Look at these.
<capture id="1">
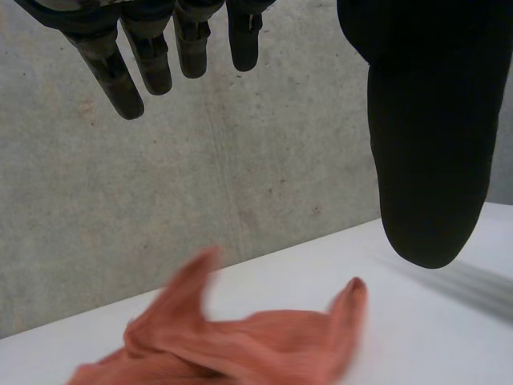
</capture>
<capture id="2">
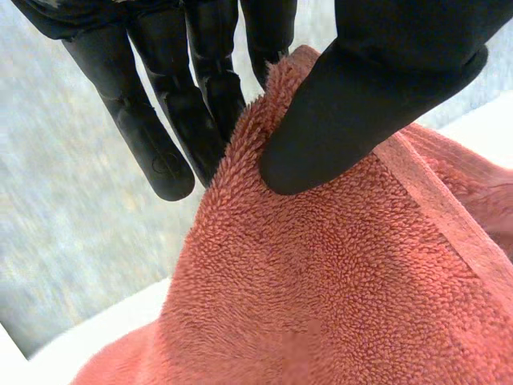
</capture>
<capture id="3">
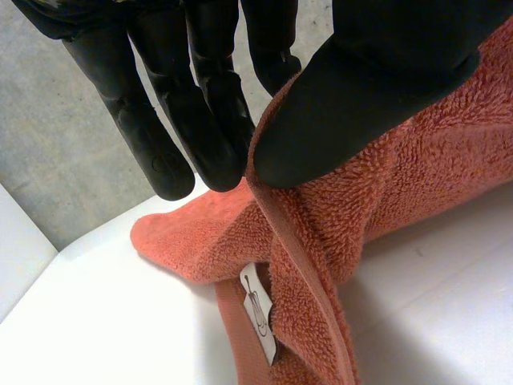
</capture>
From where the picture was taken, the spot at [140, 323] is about 24 cm away.
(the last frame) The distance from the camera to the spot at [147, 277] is 31 cm.
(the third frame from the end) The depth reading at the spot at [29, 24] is 58 cm.
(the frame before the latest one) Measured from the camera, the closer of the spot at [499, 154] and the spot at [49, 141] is the spot at [499, 154].
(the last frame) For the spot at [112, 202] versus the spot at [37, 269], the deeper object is the spot at [112, 202].
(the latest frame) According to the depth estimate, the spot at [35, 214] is 60 cm from the camera.
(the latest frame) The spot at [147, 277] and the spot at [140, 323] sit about 7 cm from each other.
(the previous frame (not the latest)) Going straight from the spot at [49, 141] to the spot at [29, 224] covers 14 cm.
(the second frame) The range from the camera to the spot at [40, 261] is 50 cm.
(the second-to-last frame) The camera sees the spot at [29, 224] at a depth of 49 cm.
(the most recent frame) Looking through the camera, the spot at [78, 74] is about 55 cm away.
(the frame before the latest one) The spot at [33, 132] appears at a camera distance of 48 cm.
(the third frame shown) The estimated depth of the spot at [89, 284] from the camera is 37 cm.
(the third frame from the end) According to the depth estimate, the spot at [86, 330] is 58 cm from the camera.
